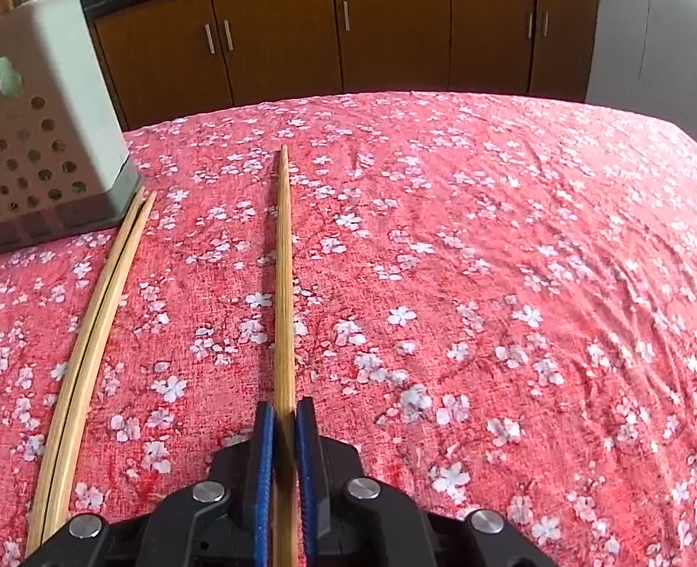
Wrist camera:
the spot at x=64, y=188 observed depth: 7 inches
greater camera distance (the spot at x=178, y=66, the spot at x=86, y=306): The spot at x=178, y=66
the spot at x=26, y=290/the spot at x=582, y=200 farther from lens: The spot at x=582, y=200
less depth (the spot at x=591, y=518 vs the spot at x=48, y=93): The spot at x=591, y=518
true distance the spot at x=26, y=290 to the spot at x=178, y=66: 46 inches
